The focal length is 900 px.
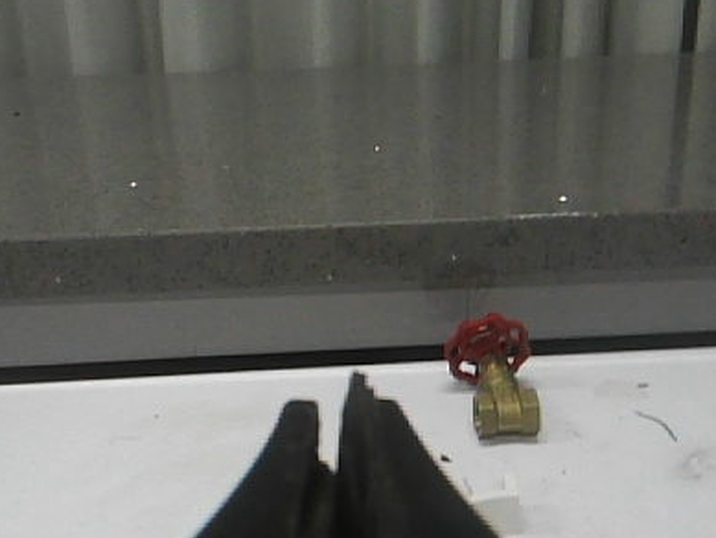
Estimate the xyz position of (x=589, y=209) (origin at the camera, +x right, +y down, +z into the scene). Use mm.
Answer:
(147, -38, 575)

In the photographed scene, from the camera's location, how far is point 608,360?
0.587 meters

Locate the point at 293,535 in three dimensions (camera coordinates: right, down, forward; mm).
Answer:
(-6, 25, 86)

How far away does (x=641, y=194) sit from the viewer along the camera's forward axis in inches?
23.66

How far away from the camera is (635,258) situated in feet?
1.891

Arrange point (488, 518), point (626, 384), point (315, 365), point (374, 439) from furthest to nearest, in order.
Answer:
point (315, 365)
point (626, 384)
point (488, 518)
point (374, 439)

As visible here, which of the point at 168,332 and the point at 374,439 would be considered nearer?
the point at 374,439

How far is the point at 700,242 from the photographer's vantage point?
573mm

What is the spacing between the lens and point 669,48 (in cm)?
119.5

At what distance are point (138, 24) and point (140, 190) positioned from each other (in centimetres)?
60.9

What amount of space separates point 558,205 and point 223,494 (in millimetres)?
279

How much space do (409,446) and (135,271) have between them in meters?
0.481

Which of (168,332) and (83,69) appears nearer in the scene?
(168,332)

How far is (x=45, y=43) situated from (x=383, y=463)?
117.4 centimetres

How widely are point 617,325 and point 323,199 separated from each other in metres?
0.212

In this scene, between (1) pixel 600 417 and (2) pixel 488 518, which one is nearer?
(2) pixel 488 518

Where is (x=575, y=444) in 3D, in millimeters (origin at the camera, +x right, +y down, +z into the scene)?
(118, 95, 494)

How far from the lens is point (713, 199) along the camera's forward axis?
1.911 ft

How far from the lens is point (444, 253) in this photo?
570 mm

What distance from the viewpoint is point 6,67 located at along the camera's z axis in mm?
1162

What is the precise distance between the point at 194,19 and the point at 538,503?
0.870 metres

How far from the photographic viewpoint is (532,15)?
46.79 inches

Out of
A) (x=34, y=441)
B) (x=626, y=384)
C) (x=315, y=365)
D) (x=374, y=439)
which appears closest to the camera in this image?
(x=374, y=439)
